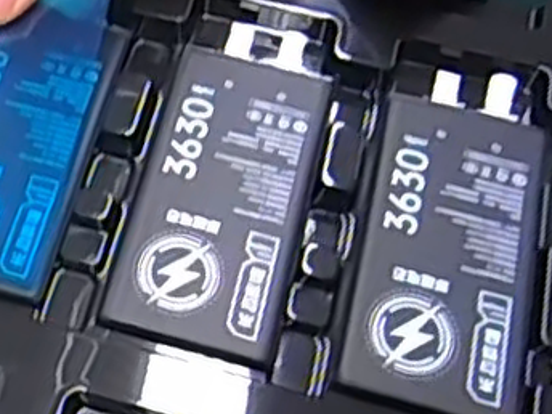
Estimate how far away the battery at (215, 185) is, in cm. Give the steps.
Edges: (285, 46), (208, 354)
Real size ~ 8.4 cm
Size in the image = sqrt((285 - 208)**2 + (354 - 46)**2) = 317 px
Focal length ~ 990 px
Depth = focal length * real size / size in the image = 990 * 8.4 / 317 = 26.2 cm
